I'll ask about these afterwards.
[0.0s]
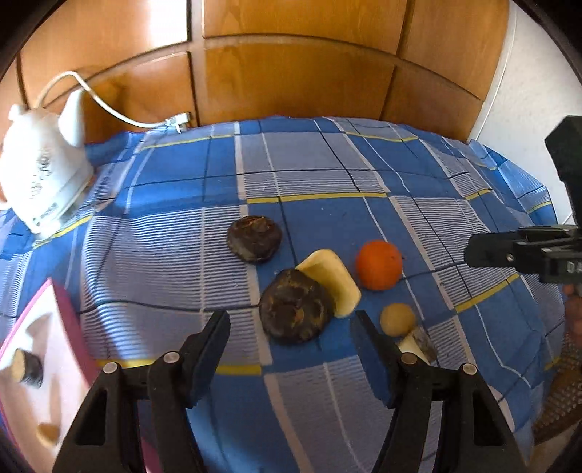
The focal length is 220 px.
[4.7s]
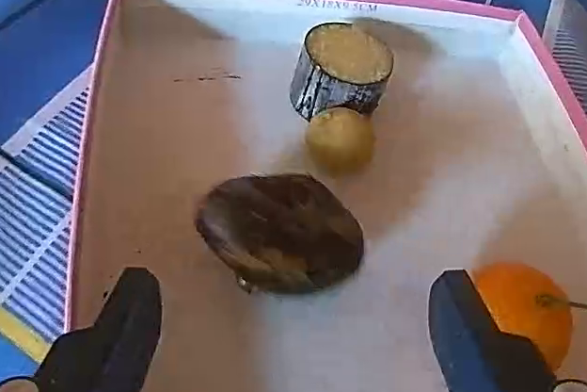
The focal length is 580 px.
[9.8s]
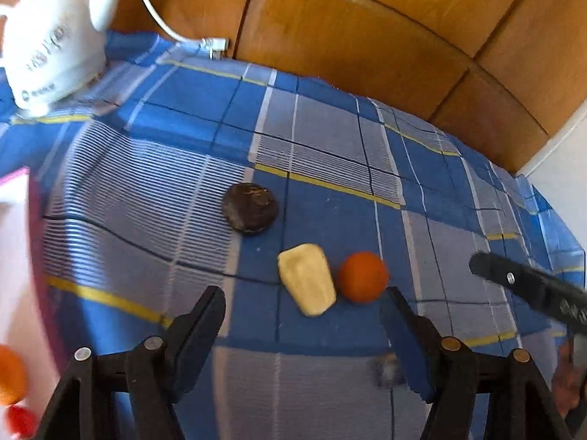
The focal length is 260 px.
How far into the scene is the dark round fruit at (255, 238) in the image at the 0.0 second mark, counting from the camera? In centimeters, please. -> 16.9
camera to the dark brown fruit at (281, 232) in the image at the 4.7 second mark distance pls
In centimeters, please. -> 15.7
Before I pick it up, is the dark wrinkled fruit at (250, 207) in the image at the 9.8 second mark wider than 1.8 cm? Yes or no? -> yes
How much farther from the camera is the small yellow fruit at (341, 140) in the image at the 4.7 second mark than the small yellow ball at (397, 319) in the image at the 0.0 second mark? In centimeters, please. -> 6.2
